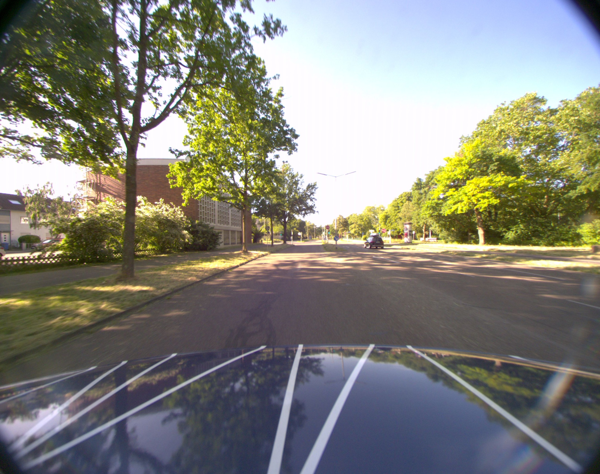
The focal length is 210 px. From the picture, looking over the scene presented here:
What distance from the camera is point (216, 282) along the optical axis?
27.7ft

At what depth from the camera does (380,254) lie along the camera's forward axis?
19.5 m

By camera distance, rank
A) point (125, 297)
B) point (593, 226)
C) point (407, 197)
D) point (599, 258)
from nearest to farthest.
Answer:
point (125, 297) → point (599, 258) → point (593, 226) → point (407, 197)

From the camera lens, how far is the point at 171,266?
453 inches

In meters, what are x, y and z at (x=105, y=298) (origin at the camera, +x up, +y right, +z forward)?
(-1.58, -5.25, 5.64)

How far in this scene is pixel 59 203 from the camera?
111 ft

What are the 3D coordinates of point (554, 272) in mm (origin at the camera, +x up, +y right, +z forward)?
(-1554, 11955, 9941)

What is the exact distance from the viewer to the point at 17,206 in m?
35.1

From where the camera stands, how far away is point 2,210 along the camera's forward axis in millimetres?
33189

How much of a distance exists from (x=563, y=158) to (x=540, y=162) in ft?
20.9

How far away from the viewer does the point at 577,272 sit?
964cm

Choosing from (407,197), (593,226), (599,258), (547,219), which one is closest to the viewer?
(599,258)

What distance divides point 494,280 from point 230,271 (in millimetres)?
11442

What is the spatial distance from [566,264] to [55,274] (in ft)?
82.8

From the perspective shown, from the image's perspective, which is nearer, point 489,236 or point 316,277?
point 316,277

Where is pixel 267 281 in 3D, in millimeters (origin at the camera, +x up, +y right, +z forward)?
(-1645, -1303, 8231)

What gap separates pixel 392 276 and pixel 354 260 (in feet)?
19.7

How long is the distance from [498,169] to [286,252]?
25486 millimetres

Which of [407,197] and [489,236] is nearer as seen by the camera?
[489,236]

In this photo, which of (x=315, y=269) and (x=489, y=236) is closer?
(x=315, y=269)

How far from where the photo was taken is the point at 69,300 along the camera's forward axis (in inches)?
213

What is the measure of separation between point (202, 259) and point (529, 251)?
88.8 feet

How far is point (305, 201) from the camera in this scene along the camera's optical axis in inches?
1595
